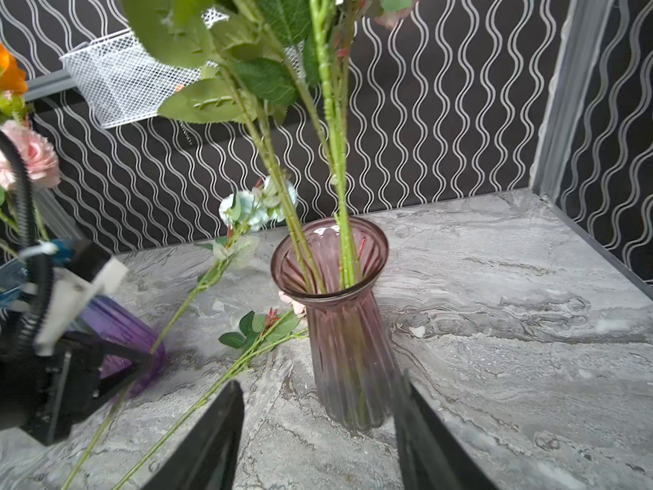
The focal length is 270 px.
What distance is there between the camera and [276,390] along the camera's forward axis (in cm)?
37.4

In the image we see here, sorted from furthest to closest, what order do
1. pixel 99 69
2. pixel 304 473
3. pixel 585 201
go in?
pixel 585 201 > pixel 99 69 > pixel 304 473

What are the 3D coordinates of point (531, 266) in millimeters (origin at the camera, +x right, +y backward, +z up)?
(322, -442, -32)

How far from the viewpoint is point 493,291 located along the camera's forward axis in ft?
1.38

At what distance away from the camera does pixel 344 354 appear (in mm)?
244

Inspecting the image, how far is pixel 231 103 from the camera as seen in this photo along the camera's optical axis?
0.18 meters

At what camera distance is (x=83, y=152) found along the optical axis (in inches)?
24.93

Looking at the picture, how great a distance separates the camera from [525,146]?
1.924 feet

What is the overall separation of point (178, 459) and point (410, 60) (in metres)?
0.61

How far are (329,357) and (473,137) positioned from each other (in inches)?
21.40

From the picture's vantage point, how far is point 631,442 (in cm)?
27.1

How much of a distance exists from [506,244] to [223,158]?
1.988 feet

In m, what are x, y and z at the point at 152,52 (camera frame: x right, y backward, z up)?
(-0.094, -0.141, 0.097)

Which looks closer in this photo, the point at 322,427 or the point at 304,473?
the point at 304,473

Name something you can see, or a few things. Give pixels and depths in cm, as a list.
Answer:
- brown vase [343,331]: 23.2 cm

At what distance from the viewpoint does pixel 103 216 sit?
2.399 ft

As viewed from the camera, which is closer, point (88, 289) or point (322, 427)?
point (88, 289)

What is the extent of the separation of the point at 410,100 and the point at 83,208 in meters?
0.87
